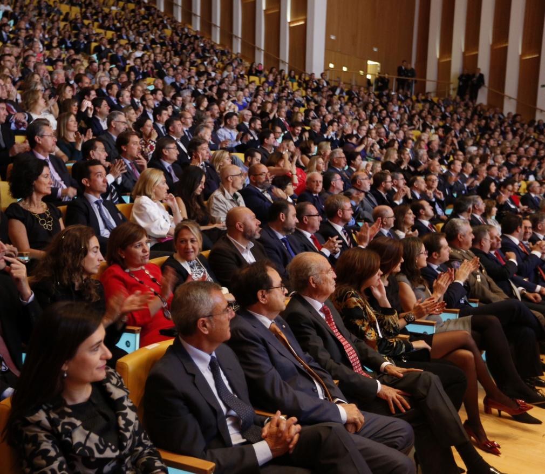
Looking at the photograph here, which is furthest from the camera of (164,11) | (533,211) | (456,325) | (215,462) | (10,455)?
(164,11)

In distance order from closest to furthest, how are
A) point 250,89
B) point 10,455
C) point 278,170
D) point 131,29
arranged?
point 10,455 → point 278,170 → point 250,89 → point 131,29

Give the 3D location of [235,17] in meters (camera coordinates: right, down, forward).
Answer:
(-0.96, -5.70, 15.79)

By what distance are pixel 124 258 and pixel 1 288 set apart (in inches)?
21.4

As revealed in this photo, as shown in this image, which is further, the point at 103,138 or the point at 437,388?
the point at 103,138

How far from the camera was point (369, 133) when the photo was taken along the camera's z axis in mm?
8797

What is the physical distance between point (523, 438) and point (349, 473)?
5.06 ft

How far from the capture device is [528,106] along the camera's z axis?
1342cm

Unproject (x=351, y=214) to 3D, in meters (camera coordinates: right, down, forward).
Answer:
(0.53, -0.16, 4.14)

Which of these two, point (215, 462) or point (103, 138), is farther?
point (103, 138)

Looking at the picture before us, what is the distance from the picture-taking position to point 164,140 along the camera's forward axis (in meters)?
4.56

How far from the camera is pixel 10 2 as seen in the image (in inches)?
421

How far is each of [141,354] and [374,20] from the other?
15.4 meters

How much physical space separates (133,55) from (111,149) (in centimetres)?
536

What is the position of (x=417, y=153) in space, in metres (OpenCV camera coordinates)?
(1.85, -1.07, 7.75)

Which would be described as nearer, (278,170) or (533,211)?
(278,170)

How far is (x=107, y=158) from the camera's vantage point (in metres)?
4.51

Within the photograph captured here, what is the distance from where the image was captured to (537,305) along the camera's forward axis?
407 cm

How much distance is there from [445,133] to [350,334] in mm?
9676

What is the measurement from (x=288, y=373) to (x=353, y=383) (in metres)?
0.32

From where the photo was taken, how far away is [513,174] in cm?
901

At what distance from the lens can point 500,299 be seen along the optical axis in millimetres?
3906

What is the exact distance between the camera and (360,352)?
2.50m
